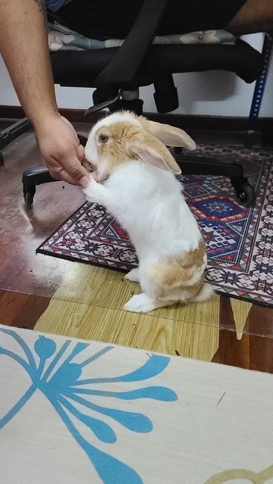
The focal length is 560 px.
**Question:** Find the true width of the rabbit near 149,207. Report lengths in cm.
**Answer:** about 12.9 cm

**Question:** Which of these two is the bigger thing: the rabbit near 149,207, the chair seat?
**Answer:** the chair seat

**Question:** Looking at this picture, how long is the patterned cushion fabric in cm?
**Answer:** about 40.1 cm

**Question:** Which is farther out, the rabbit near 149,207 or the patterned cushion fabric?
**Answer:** the patterned cushion fabric

